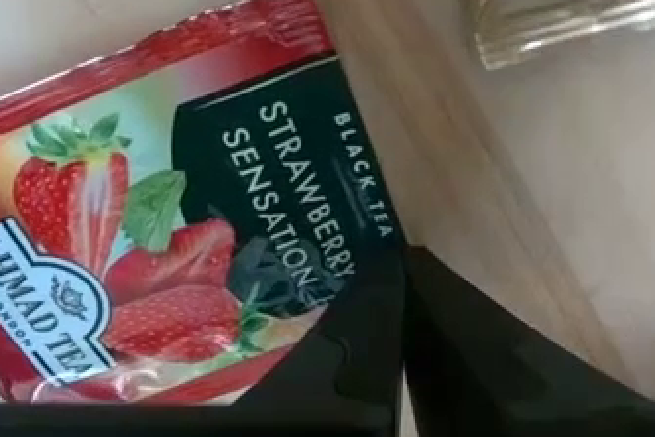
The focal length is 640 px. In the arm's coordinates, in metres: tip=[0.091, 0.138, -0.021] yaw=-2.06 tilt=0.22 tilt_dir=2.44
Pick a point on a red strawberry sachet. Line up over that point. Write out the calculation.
Red strawberry sachet: pixel (128, 223)
Where the gripper would land: (398, 268)
Error right in the image ≈ -0.041 m
Error up in the image ≈ 0.016 m
Image right, in the arm's axes = (cos(yaw), sin(yaw)) = (cos(-2.06), sin(-2.06)) = (-0.470, -0.883)
Image up, in the arm's axes = (-sin(yaw), cos(yaw)) = (0.883, -0.470)
Move = error right × image right + error up × image up = -0.041 × (-0.470, -0.883) + 0.016 × (0.883, -0.470) = (0.033, 0.029) m
Target = tip + move = (0.091, 0.138) + (0.033, 0.029) = (0.124, 0.167) m
Length of the move = √(0.033² + 0.029²) = 0.044 m
Lined up already (within 0.02 m)? 0.044 ≥ 0.02, so no
